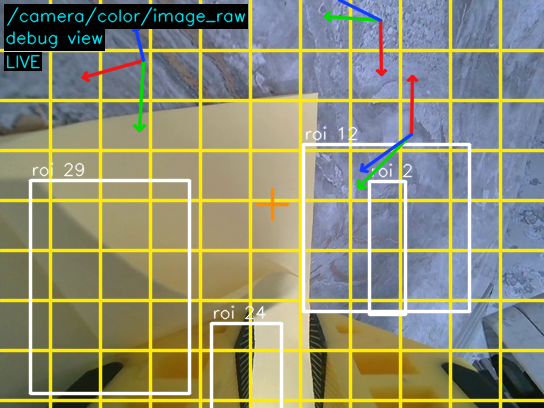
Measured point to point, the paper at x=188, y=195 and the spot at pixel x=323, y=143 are 5.0 cm apart.
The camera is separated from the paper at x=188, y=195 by 6.8 cm.
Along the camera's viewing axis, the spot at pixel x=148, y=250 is 6.4 cm out.
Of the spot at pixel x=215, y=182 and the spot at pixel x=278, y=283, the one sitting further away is the spot at pixel x=278, y=283.
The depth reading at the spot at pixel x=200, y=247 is 7.4 cm.
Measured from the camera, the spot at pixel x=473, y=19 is 16.7 cm away.
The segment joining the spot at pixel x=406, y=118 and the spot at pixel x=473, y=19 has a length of 7.7 cm.
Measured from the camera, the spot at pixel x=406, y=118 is 14.1 cm away.
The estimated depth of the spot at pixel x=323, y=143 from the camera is 10.2 cm.
